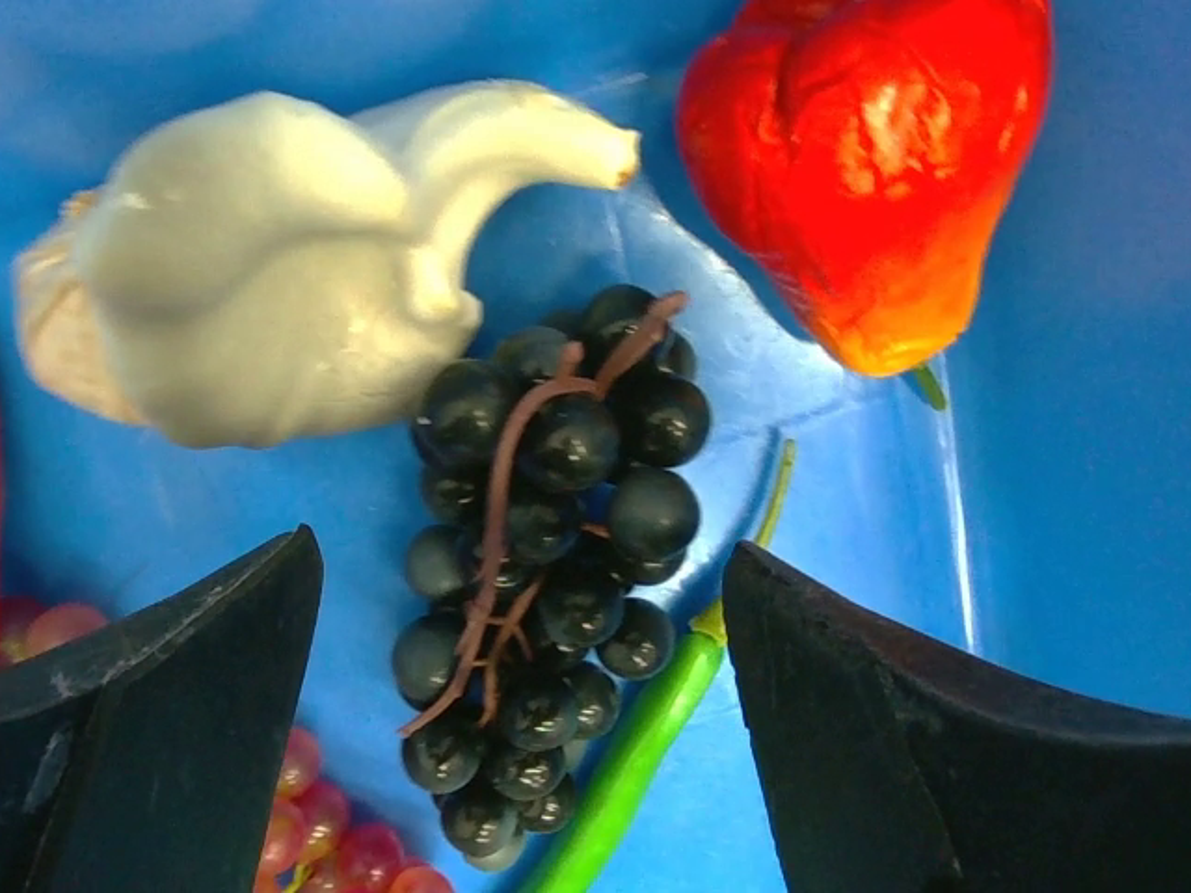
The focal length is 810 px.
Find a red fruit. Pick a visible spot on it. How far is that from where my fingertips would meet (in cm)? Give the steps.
Where the fingertips would meet: at (516, 556), depth ≈ 14.9 cm
Red fruit: at (862, 103), depth ≈ 11.5 cm
Ahead = object depth - fingertip depth = 11.5 - 14.9 = -3.4 cm
Right of the fingertips ≈ 5.0 cm
Down from the fingertips ≈ -7.0 cm
Straight-line distance = √(ahead² + right² + down²) = √((-3.4)² + 5.0² + (-7.0)²) = 9.2 cm
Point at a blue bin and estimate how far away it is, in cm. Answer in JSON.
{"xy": [1082, 525], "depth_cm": 15.7}
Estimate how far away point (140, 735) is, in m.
0.083
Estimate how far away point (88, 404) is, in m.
0.153
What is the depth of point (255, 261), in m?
0.130
